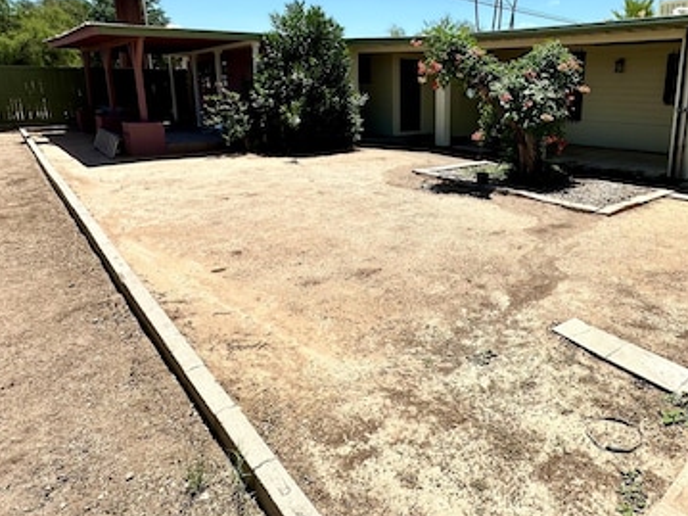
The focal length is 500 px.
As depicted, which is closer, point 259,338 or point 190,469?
point 190,469

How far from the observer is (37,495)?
2640 mm

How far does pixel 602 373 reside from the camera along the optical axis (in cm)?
291

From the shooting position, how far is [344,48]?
12.2 meters

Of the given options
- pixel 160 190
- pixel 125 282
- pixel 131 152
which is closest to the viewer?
pixel 125 282

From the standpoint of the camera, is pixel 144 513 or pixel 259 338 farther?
pixel 259 338

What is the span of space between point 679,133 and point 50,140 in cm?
1599

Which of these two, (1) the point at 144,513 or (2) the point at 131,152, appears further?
(2) the point at 131,152

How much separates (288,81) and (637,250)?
9.25m

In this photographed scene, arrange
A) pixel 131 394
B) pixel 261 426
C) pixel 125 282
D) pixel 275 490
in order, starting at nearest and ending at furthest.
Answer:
pixel 275 490 → pixel 261 426 → pixel 131 394 → pixel 125 282

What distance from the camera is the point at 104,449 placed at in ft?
9.44

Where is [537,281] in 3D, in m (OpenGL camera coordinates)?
(1.76, -0.19, -4.27)

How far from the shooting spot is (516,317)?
368cm

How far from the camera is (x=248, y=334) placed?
3787 millimetres

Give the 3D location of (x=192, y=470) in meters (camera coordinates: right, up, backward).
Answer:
(-0.65, -0.95, -2.61)

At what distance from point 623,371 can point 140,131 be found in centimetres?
1184

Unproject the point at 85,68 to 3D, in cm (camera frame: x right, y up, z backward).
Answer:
(-806, 627, -1719)

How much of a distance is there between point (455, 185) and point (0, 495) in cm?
686

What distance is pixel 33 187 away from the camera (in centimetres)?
925

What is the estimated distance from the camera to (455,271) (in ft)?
15.1

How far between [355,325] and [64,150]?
1225 centimetres

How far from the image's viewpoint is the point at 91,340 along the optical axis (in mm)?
4000

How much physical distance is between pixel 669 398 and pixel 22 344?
424 centimetres
